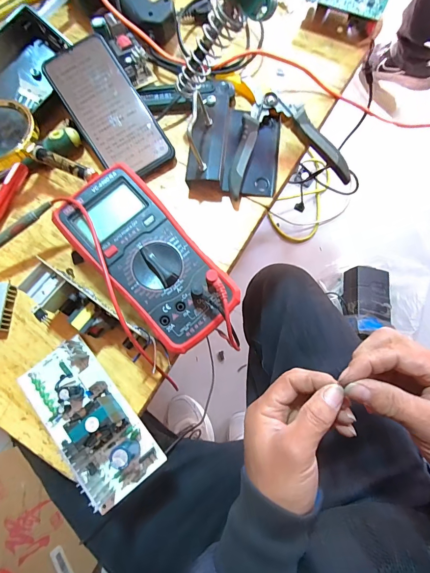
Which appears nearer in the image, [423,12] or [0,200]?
[0,200]

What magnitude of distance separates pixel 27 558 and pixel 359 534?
0.575m

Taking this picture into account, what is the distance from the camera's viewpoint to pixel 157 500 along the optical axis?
1.168 feet

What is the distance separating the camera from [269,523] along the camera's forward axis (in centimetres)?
23.9

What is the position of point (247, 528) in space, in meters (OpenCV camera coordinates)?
(0.025, 0.187, 0.244)

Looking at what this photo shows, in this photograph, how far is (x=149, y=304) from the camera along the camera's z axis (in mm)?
287

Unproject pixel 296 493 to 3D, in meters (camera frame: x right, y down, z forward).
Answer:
(0.061, 0.155, 0.235)

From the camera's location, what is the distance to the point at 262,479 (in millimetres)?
246

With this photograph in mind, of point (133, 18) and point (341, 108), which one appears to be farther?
point (341, 108)

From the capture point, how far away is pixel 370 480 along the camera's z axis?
367mm

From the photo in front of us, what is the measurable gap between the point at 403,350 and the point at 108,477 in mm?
277

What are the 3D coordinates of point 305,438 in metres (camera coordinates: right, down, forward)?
(0.070, 0.119, 0.245)

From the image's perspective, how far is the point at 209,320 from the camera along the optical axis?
0.287 metres

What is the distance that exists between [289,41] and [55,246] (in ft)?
1.274

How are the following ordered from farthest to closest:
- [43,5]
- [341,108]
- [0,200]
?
[341,108], [43,5], [0,200]

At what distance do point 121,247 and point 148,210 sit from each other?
4.4cm

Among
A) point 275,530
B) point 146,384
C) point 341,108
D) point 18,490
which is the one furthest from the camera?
point 341,108

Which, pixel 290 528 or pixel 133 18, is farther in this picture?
pixel 133 18

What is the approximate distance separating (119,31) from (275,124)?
0.714 ft

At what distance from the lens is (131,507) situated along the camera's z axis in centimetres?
34.9

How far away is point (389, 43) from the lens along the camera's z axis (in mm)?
940

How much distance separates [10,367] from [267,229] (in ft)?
2.434

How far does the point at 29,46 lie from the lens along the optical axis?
1.238ft
